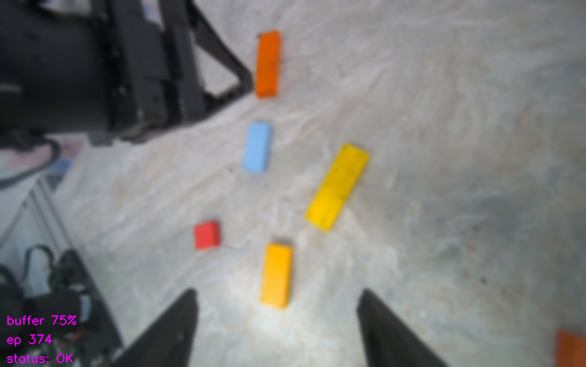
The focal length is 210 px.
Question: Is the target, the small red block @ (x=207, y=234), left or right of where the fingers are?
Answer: Left

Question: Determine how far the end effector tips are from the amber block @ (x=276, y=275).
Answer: 0.139 meters

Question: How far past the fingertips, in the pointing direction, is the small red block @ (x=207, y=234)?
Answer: 0.148 meters

